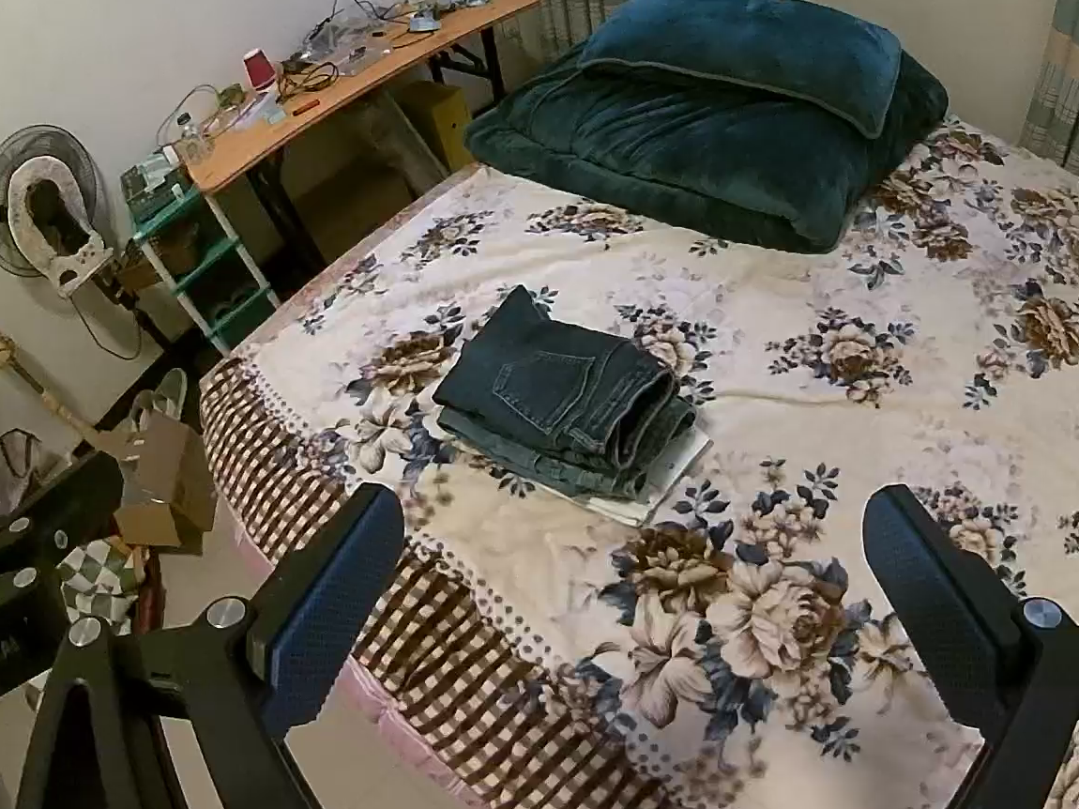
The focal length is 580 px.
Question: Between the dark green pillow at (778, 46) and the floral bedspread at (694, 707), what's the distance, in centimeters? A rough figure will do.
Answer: 116 centimeters.

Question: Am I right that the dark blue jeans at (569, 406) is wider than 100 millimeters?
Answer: Yes.

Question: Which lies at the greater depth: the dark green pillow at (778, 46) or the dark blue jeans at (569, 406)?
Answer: The dark green pillow.

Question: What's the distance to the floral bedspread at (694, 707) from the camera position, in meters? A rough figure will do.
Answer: 0.58 meters.

